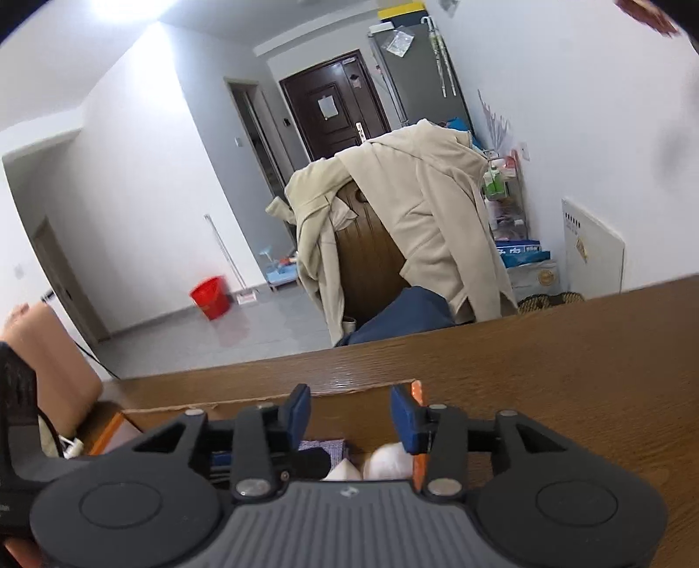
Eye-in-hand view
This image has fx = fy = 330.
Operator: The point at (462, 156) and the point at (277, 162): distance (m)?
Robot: 3.36
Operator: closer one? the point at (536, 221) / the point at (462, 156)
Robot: point at (462, 156)
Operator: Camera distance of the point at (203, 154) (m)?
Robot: 2.14
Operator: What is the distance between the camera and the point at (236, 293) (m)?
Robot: 2.82
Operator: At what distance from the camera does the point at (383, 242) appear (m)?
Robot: 0.81
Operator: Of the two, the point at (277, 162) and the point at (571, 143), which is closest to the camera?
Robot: point at (571, 143)
